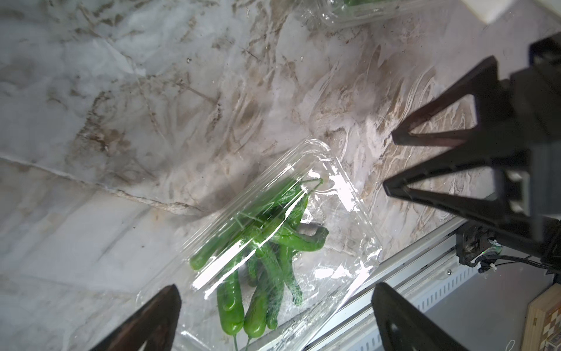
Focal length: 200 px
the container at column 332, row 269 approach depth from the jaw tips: 117 mm.
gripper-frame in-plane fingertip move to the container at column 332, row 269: 71 mm to the right and 124 mm down.
